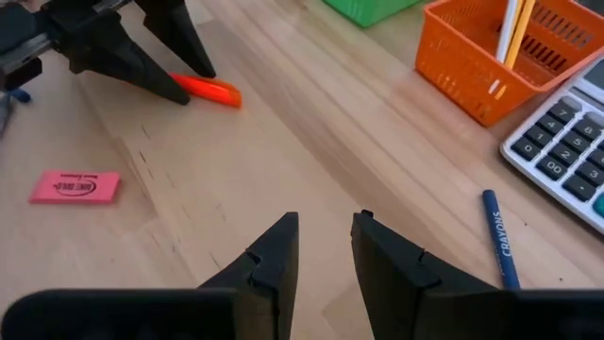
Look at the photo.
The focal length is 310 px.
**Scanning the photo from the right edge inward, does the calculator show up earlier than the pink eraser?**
yes

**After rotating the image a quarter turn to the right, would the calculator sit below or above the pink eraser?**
below

